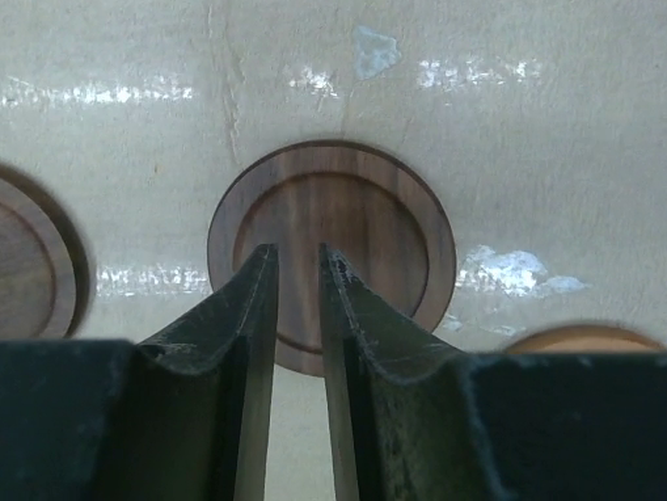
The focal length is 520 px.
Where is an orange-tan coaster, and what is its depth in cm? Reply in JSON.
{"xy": [586, 337], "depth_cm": 18.3}
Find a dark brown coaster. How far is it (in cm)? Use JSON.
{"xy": [330, 207], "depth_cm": 18.4}
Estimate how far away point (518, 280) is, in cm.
18.5
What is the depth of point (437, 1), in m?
0.168
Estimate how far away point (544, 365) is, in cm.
3.3
